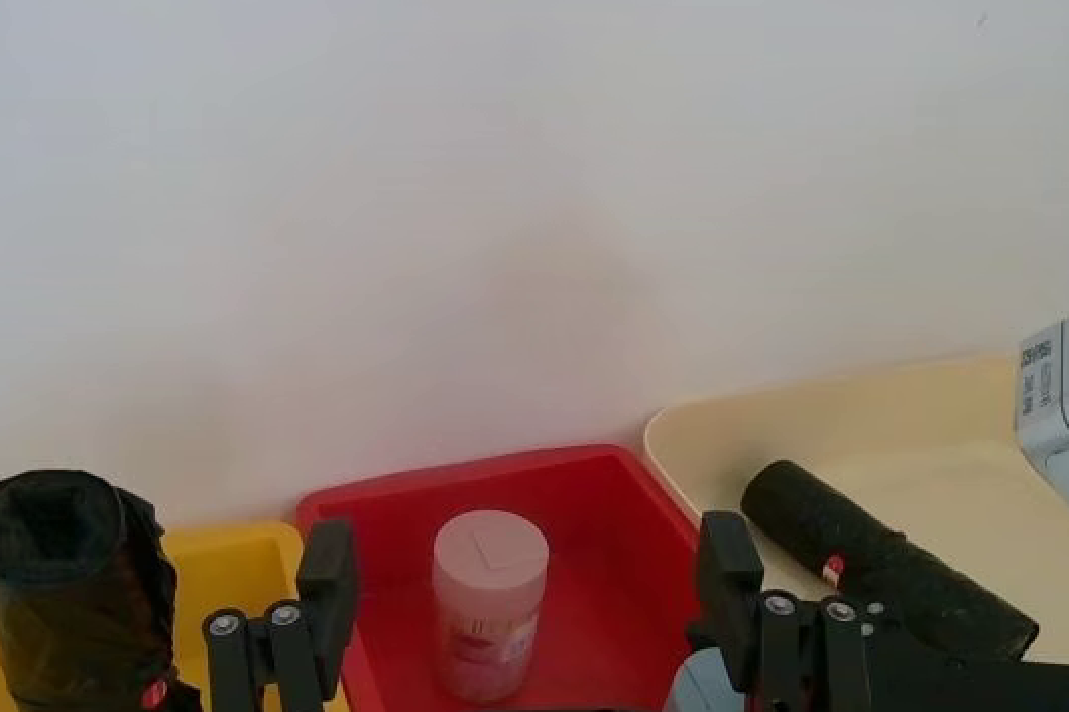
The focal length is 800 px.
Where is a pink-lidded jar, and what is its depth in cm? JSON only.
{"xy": [491, 553], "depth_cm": 35.5}
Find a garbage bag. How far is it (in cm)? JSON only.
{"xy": [73, 571], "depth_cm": 21.8}
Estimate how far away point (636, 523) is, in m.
0.444
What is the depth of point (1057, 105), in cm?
46.0
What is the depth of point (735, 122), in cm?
38.1
